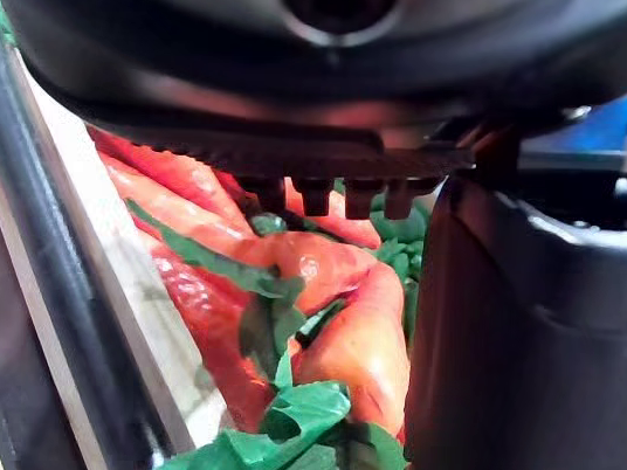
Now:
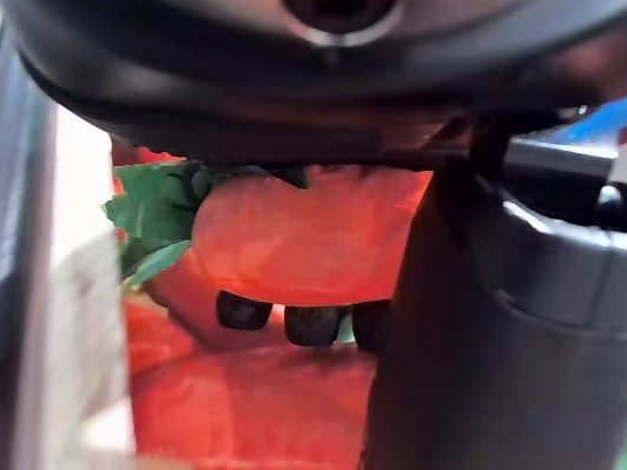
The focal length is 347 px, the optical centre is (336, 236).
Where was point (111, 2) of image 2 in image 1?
on the gripper
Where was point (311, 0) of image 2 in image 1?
on the gripper
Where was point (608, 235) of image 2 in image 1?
on the gripper
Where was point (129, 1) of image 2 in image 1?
on the gripper
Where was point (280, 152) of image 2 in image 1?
on the gripper
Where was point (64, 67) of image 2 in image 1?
on the gripper
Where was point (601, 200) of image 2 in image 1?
on the gripper
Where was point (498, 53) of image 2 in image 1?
on the gripper
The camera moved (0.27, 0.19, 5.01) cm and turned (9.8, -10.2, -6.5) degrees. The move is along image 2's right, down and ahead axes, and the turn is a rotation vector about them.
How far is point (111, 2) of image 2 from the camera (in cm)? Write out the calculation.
Same point in image 1: it moves with the camera, so can't triangulate
Estimated depth: about 4.3 cm
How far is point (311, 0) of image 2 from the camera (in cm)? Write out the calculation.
Same point in image 1: it moves with the camera, so can't triangulate
Estimated depth: about 4.3 cm
